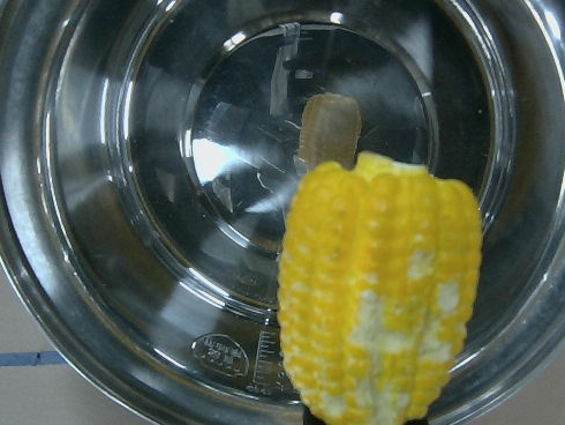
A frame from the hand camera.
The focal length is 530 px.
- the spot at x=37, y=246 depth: 0.210 m.
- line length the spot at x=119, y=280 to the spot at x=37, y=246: 0.042 m.
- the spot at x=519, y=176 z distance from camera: 0.249 m.
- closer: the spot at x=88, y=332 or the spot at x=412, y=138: The spot at x=88, y=332.
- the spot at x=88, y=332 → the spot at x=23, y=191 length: 0.060 m.
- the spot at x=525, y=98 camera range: 0.233 m.
